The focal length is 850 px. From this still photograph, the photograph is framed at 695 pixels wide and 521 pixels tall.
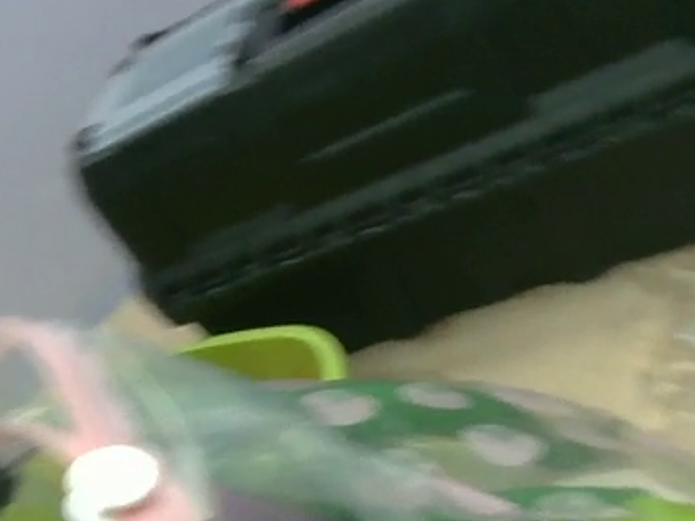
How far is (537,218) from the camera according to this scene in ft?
1.583

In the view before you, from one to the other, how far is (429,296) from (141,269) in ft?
0.606

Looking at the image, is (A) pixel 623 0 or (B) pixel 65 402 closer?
(B) pixel 65 402

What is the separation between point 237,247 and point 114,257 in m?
0.367

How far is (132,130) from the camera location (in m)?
0.500

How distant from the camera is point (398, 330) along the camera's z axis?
0.563 m

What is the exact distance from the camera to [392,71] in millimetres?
442

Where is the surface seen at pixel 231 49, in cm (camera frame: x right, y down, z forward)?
(-6.9, -12.4, 50.8)

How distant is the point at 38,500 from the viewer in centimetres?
23.7

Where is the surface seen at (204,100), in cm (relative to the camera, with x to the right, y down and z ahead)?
(-7.9, -8.7, 47.1)

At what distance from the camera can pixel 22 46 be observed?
29.86 inches

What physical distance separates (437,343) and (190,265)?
16.5 centimetres

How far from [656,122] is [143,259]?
12.08 inches

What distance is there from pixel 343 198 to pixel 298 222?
0.100 ft

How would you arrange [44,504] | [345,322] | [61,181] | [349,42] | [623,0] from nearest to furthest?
[44,504], [623,0], [349,42], [345,322], [61,181]

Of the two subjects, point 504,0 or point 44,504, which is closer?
point 44,504

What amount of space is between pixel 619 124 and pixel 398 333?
0.203 meters

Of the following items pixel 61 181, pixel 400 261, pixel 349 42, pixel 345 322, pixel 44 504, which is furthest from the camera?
pixel 61 181

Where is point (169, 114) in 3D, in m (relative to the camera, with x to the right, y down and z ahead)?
(-0.103, -0.083, 0.487)

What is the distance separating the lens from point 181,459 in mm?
176

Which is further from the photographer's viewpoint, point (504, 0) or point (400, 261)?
point (400, 261)

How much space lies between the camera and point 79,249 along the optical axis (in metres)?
0.818

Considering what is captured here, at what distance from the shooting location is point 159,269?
0.538 metres
